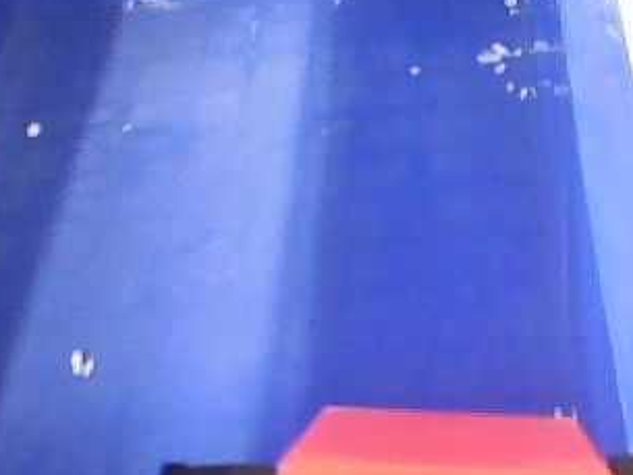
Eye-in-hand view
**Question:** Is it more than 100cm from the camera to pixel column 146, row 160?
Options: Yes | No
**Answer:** No

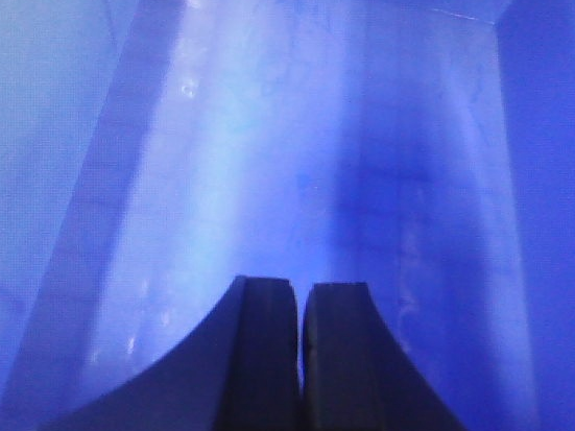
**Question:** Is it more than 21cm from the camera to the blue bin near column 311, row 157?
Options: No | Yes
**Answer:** Yes

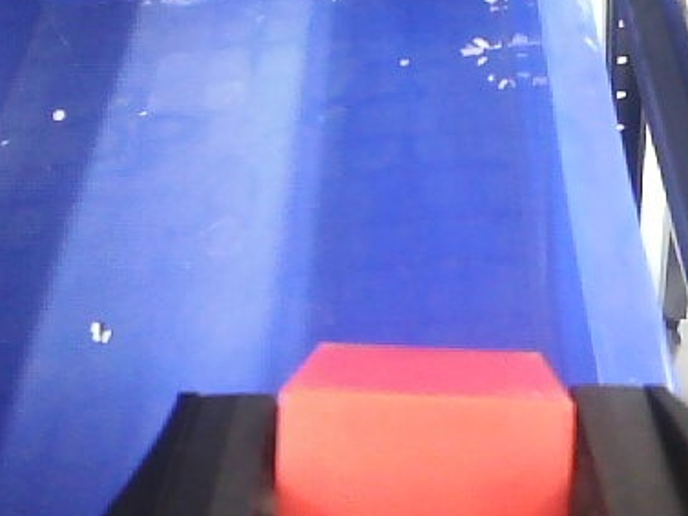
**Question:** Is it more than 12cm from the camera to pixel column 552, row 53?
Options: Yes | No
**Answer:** Yes

